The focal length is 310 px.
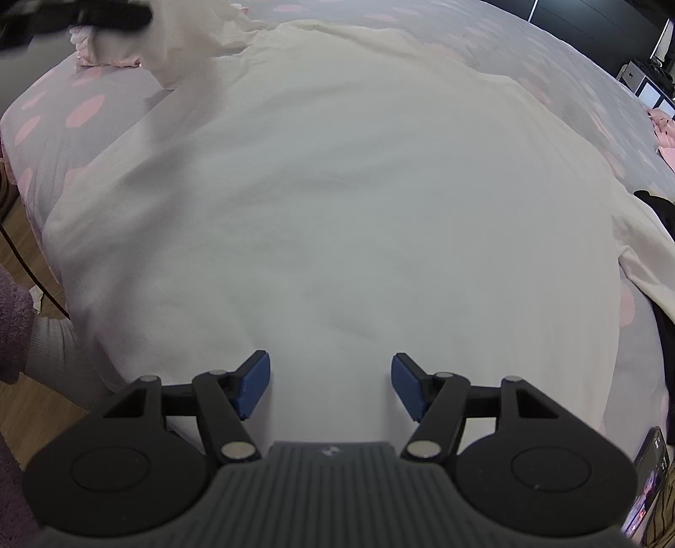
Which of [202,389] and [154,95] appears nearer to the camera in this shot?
[202,389]

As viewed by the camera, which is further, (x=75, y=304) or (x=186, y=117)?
(x=186, y=117)

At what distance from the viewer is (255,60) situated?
32.8 cm

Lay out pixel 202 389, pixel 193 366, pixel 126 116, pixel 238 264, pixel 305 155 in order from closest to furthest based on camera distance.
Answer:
pixel 202 389
pixel 193 366
pixel 238 264
pixel 305 155
pixel 126 116

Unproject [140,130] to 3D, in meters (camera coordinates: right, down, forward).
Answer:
(-0.202, -0.161, 0.259)

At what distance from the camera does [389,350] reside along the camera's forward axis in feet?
0.591

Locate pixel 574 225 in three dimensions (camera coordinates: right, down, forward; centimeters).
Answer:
(24.2, -5.8, 24.5)

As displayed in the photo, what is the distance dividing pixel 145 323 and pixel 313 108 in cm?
24.3

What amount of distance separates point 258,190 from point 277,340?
111 mm

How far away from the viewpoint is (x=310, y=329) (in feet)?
0.600

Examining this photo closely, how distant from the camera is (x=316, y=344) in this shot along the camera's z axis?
180mm

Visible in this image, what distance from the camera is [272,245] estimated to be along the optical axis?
0.668 feet

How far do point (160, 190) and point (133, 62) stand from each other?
33.9cm

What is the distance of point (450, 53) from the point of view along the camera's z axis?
404mm

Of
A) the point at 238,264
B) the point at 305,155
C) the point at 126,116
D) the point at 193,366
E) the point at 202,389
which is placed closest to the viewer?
the point at 202,389

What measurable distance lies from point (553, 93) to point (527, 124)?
0.241 metres

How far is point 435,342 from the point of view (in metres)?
0.183

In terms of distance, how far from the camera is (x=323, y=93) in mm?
291

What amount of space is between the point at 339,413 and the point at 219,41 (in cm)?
45.2

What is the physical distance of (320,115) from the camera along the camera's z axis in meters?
0.271

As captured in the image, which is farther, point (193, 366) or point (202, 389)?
point (193, 366)

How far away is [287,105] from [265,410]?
10.71 inches

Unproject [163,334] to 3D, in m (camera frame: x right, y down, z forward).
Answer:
(-0.104, 0.031, 0.174)
